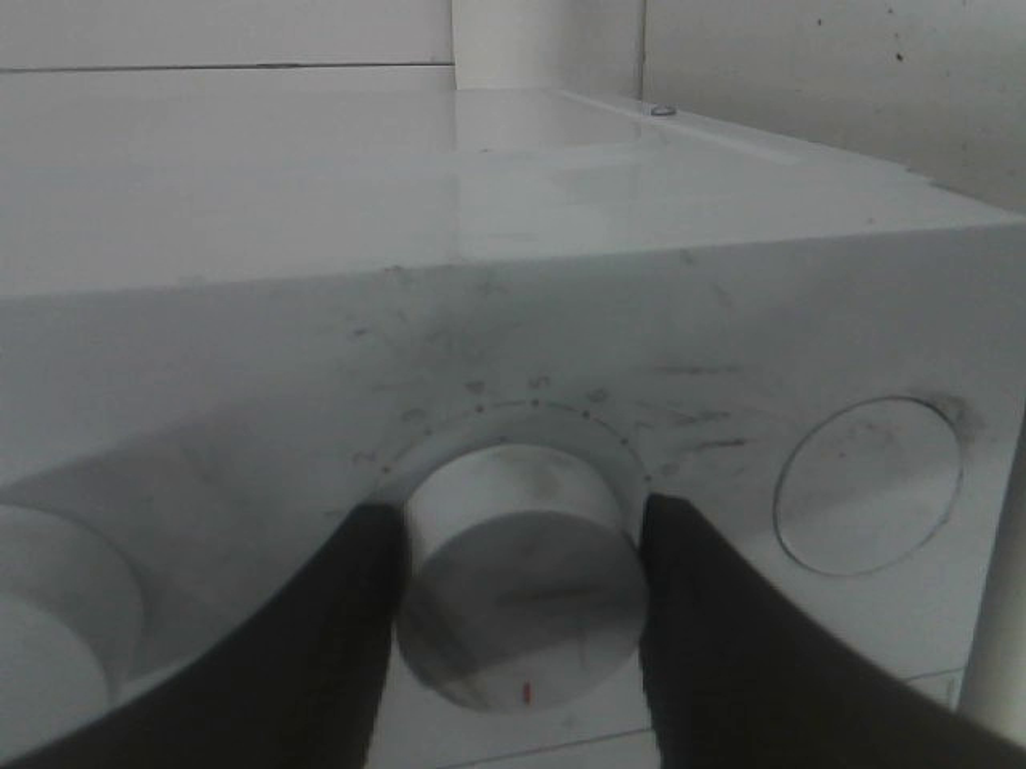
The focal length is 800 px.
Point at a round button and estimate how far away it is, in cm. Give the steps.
Pixel: (866, 489)
Opposite edges: (783, 547), (955, 424)
Span in the image = √((955 − 783)² + (547 − 424)²) = 211 px
Real span ≈ 3.6 cm
Depth = focal length × real span ÷ span in the image = 800 × 3.6 ÷ 211 = 13.6 cm
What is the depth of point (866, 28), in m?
0.20
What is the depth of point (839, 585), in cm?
14.5
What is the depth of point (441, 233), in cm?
12.7
